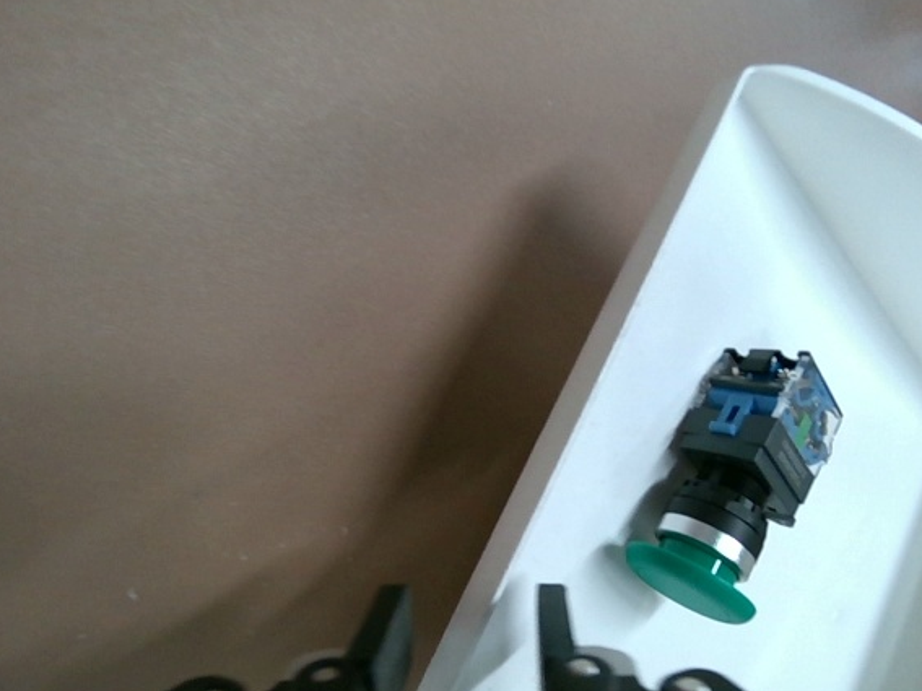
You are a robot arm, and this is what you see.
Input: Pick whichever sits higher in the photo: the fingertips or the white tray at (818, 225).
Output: The white tray at (818, 225)
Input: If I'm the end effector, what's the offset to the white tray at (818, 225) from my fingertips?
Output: Right: 0.116 metres, up: 0.112 metres, forward: 0.063 metres
